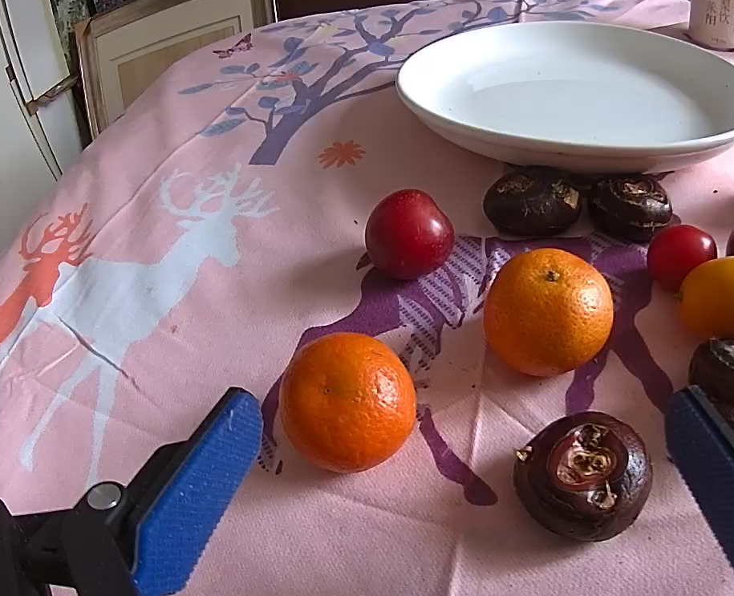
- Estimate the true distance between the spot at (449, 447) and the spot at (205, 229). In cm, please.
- 20.0 centimetres.
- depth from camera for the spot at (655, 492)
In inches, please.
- 5.1 inches.
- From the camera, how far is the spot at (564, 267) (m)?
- 0.157 metres.
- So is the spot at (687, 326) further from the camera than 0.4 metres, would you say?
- No.
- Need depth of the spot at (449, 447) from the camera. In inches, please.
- 6.4 inches.
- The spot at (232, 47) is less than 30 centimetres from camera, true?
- No.
